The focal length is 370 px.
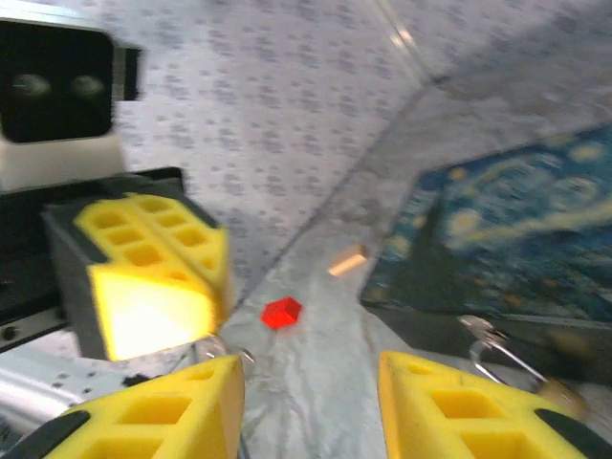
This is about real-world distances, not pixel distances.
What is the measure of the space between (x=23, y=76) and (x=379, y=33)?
0.804 metres

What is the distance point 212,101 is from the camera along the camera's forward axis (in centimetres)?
70.0

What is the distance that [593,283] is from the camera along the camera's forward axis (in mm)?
214

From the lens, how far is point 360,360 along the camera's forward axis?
42.1cm

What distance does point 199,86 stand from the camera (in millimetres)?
687

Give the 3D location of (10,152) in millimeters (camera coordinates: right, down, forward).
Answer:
(-107, -28, 134)

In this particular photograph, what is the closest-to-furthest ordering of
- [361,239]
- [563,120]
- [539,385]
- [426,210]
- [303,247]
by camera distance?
[539,385] < [426,210] < [563,120] < [361,239] < [303,247]

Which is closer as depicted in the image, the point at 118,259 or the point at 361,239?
the point at 118,259

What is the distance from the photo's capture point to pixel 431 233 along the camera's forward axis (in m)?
0.343

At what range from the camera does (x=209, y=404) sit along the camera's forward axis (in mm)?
67

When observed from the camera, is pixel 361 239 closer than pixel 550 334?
No

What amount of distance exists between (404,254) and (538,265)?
0.122 metres

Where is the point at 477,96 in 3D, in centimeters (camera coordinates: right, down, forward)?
(29.2, -23.0, 63.5)

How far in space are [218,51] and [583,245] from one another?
662 millimetres

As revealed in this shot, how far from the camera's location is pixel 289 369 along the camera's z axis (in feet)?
1.639

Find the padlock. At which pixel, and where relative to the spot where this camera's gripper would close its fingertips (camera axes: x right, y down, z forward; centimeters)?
[547, 384], offset (16.6, 7.3, 16.4)

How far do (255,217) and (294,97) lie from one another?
0.256 m

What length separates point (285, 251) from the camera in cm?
78.2
